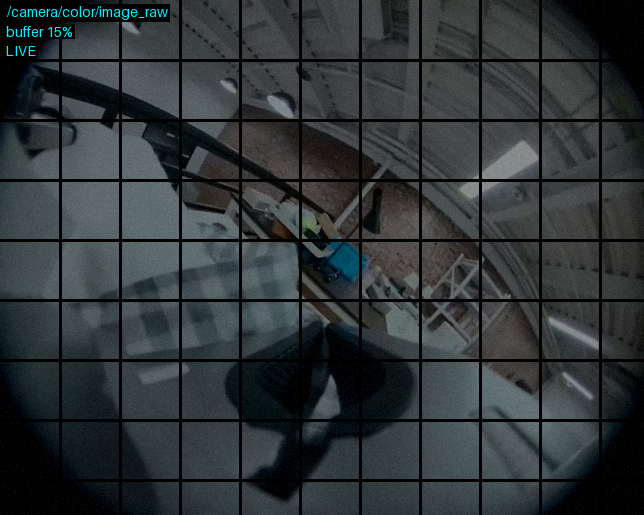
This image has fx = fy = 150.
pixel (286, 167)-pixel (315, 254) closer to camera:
Pixel (315, 254).
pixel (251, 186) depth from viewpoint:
3502 millimeters.
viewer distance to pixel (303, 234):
709 millimeters.
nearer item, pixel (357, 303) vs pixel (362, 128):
Pixel (357, 303).
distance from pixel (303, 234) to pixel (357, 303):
442 millimeters.
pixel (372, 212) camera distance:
748 millimeters.
